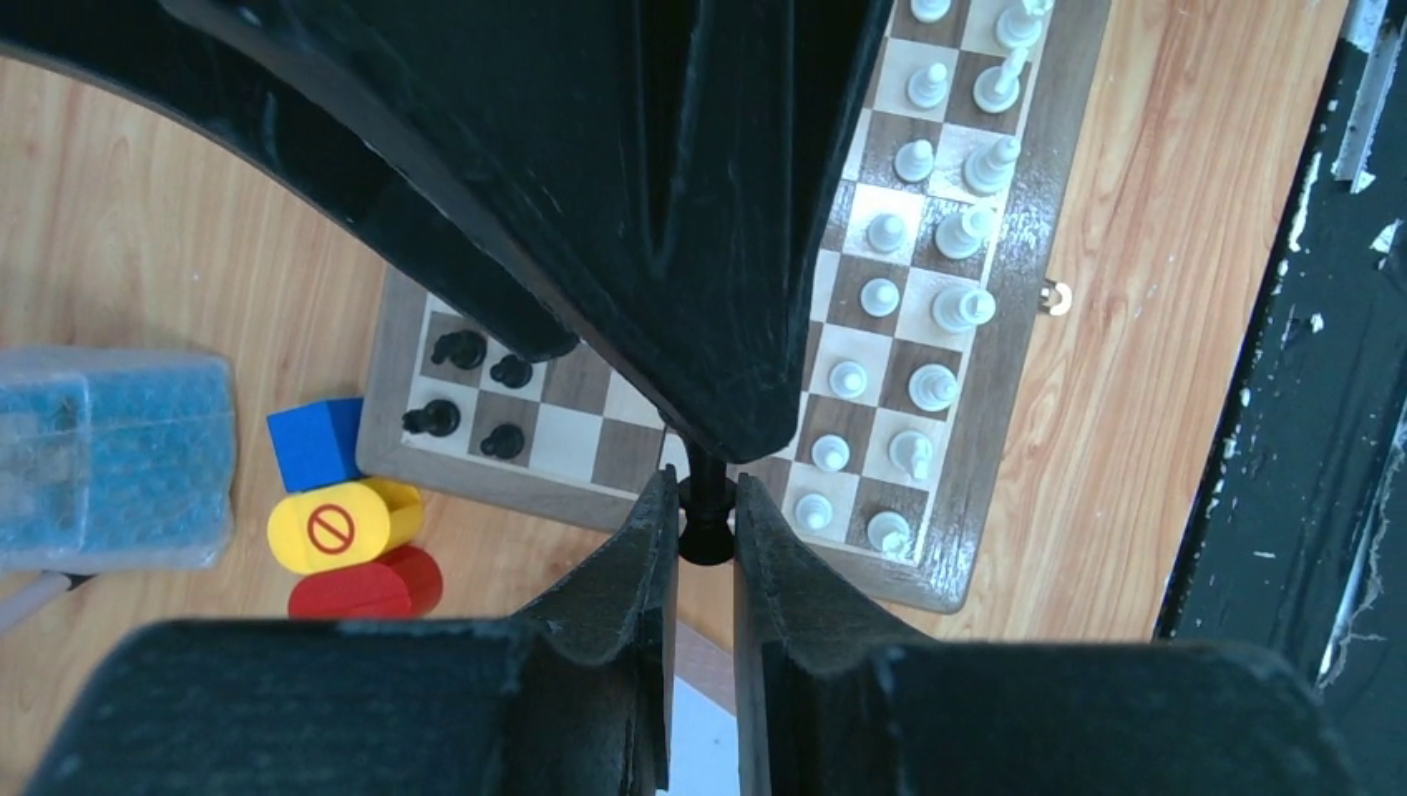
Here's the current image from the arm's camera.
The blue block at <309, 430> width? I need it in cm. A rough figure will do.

4 centimeters

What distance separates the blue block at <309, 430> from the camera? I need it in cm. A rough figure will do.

33 centimeters

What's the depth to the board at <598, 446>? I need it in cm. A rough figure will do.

32 centimeters

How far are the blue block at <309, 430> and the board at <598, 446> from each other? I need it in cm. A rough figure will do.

14 centimeters

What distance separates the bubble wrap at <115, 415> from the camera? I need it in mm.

309 millimeters

